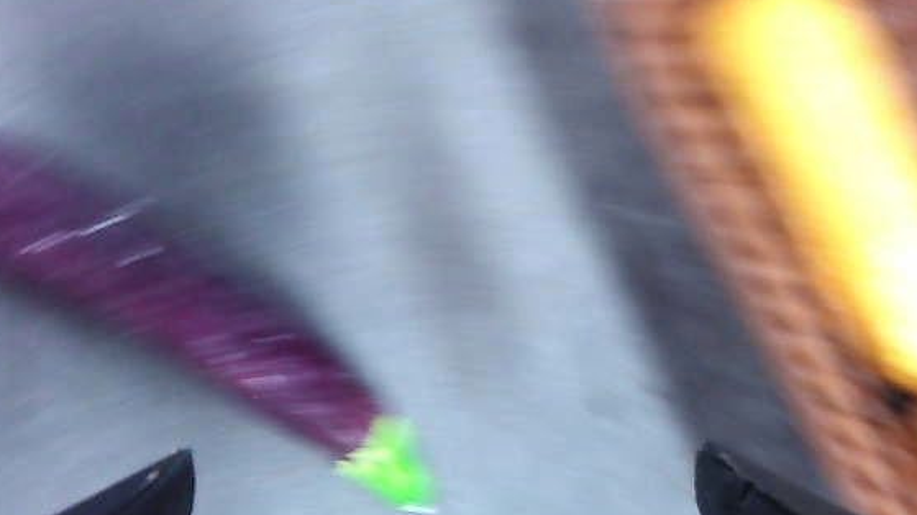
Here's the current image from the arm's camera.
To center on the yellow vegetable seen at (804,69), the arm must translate right.
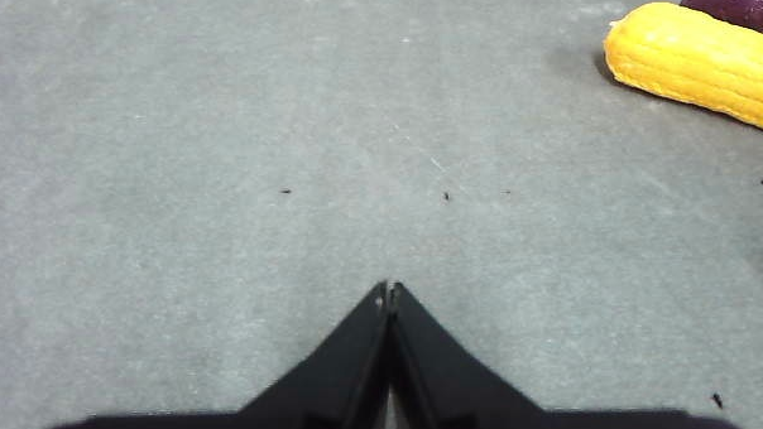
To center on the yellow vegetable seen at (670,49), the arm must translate right.
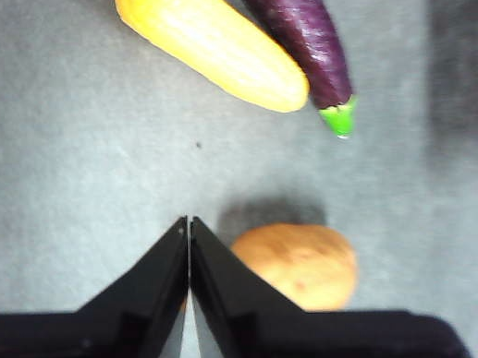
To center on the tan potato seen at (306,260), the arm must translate right.
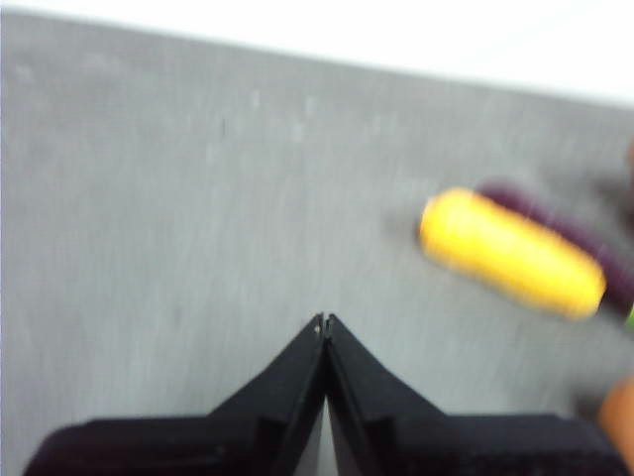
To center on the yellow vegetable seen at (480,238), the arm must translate right.
